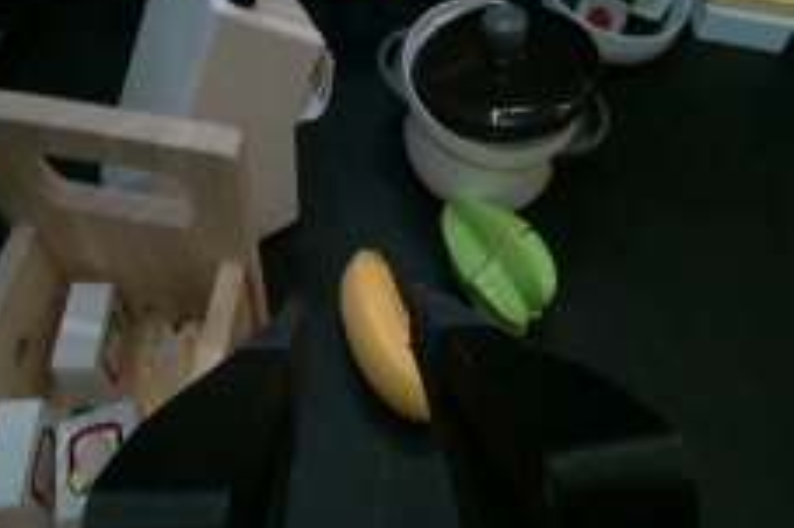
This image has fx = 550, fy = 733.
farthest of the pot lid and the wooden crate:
the pot lid
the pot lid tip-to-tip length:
10.2 centimeters
